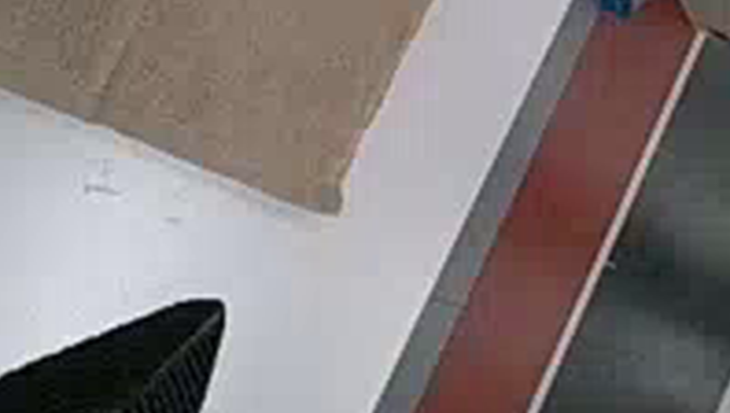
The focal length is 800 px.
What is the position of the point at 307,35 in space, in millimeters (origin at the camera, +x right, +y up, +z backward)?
(-31, 97, -459)

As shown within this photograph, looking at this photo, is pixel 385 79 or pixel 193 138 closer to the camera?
pixel 193 138

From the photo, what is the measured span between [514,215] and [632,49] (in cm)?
76.1

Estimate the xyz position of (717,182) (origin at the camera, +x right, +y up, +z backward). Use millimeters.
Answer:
(1862, 114, -4007)

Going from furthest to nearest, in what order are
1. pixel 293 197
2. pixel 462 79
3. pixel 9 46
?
pixel 462 79 → pixel 293 197 → pixel 9 46

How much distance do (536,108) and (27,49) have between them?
2065mm

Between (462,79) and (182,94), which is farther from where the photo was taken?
(462,79)

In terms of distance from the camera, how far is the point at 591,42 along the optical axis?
7.885 feet

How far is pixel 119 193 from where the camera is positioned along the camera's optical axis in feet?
1.39

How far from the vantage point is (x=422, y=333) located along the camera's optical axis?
7.536 feet

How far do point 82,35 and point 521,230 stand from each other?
2.23 metres

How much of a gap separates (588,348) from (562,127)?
1.30 m

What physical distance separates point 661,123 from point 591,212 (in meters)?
0.57

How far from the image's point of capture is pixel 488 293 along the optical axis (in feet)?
8.22

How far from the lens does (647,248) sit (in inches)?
137.89

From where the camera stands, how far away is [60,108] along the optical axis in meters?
0.38

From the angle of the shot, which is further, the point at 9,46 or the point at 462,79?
the point at 462,79

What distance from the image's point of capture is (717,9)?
2.67 metres

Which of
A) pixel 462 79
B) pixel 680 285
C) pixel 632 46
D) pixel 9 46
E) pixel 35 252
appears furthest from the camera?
pixel 680 285

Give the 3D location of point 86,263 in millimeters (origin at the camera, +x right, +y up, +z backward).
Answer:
(-131, -26, -426)

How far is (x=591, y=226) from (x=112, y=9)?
2736 millimetres

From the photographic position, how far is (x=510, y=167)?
232.2 cm

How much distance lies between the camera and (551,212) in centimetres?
263.3
